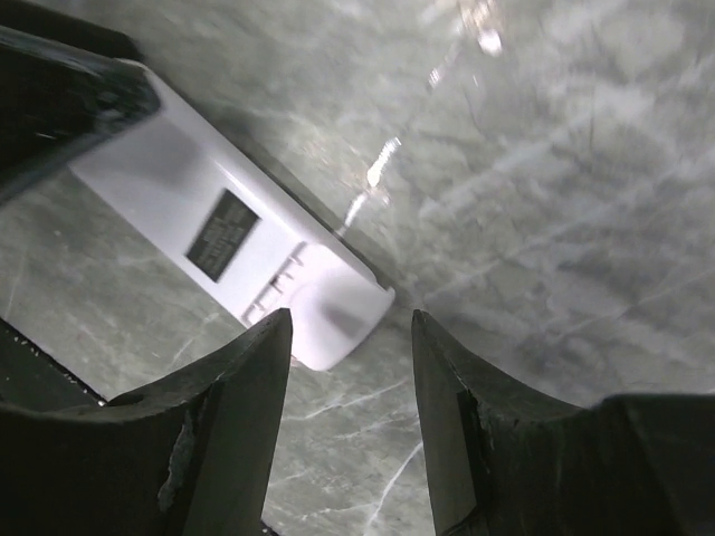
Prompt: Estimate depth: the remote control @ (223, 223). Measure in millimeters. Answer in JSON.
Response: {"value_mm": 166}

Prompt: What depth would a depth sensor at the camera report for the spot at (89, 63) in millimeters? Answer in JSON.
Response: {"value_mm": 113}

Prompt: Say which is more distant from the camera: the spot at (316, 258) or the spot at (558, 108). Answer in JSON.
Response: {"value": "spot at (316, 258)"}

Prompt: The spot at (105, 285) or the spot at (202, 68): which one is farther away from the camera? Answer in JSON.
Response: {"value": "spot at (105, 285)"}

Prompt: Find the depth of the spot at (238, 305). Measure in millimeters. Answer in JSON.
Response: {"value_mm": 176}

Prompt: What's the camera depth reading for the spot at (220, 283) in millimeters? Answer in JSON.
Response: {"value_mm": 176}

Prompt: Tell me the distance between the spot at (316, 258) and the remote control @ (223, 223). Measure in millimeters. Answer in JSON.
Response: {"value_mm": 39}

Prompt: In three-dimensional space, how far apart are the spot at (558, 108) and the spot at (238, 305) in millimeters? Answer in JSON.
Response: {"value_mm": 135}

